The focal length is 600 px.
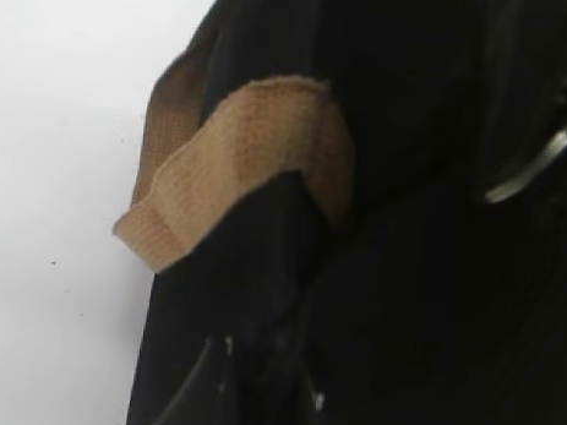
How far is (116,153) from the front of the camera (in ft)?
1.172

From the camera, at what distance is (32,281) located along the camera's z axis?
302 millimetres

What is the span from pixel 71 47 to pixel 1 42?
0.047 m

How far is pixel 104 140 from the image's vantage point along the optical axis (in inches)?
14.27

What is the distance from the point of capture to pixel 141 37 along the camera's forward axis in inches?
16.50

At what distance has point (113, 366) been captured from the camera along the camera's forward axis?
0.280 metres

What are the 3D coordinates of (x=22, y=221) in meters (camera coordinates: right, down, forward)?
(-0.143, 0.005, 0.324)

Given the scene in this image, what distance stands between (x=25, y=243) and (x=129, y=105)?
11.4 centimetres

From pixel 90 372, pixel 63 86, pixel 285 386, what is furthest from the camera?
pixel 63 86

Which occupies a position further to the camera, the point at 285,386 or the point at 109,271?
the point at 109,271

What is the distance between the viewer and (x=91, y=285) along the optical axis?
30.4 cm

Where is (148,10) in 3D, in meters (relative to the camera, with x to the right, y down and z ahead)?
(-0.097, -0.146, 0.435)

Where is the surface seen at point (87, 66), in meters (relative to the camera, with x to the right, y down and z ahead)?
(-0.131, -0.097, 0.399)

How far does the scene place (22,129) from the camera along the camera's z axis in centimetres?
36.3

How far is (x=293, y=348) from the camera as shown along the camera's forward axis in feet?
0.342

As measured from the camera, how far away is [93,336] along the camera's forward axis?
0.943ft

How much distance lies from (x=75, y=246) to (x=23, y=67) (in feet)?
0.489

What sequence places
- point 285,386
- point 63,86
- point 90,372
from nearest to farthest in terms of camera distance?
point 285,386
point 90,372
point 63,86

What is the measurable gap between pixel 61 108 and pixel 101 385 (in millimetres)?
186

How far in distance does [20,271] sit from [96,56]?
0.552 ft

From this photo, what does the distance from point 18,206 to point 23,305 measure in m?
0.064

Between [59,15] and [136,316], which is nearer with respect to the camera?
[136,316]
